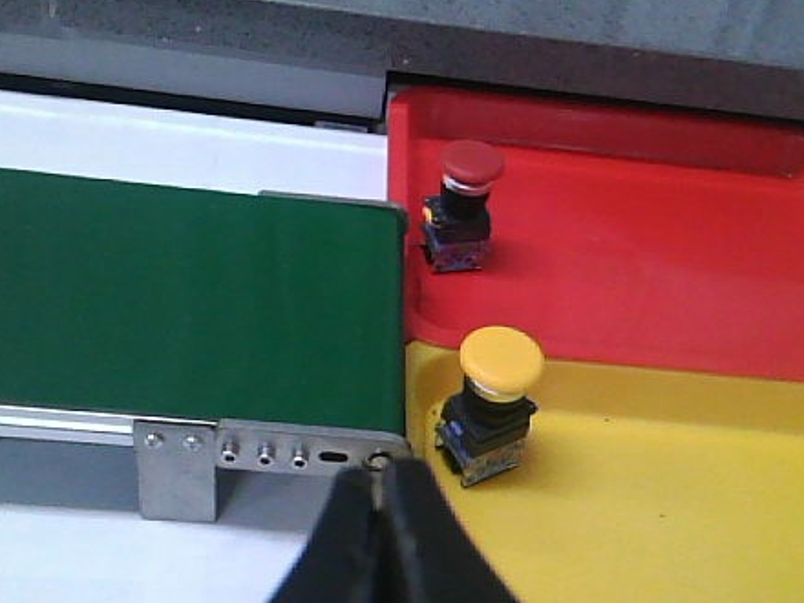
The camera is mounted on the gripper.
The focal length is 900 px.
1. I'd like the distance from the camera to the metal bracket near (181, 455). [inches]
The depth is 14.7 in.
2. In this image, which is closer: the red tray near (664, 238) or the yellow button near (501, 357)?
It looks like the yellow button is nearer.
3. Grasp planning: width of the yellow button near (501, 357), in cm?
About 3.5 cm, judging by the image.
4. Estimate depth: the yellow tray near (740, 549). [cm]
Depth: 42.6 cm.
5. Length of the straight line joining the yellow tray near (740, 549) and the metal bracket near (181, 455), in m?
approx 0.262 m
